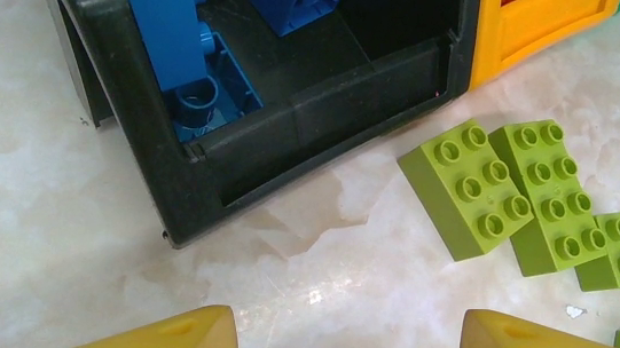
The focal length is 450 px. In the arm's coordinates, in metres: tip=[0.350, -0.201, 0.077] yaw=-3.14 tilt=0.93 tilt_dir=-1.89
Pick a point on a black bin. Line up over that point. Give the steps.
Black bin: pixel (331, 128)
Where the gripper would land: (272, 341)
Gap right in the picture ≈ 0.004 m
Gap up in the picture ≈ 0.062 m
Picture right, in the arm's axes = (cos(yaw), sin(yaw)) = (cos(-3.14), sin(-3.14)) = (-1.000, -0.002)
Picture up, in the arm's axes = (-sin(yaw), cos(yaw)) = (0.002, -1.000)
Move = gap right × picture right + gap up × picture up = 0.004 × (-1.000, -0.002) + 0.062 × (0.002, -1.000) = (-0.004, -0.062) m
Goal = tip + move = (0.350, -0.201) + (-0.004, -0.062) = (0.346, -0.263) m
Distance to move = √((-0.004)² + (-0.062)²) = 0.062 m
Lined up before the move (within 0.02 m)? 0.062 ≥ 0.02, so no
